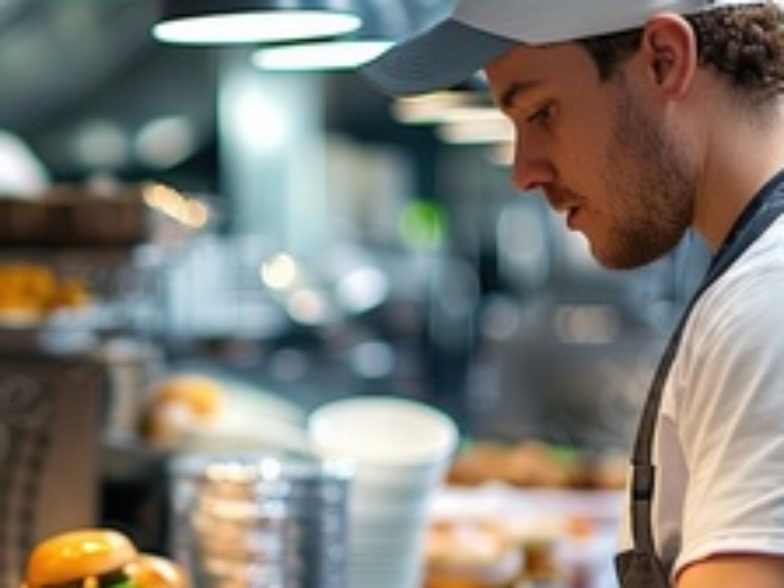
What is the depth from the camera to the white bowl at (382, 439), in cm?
595.7
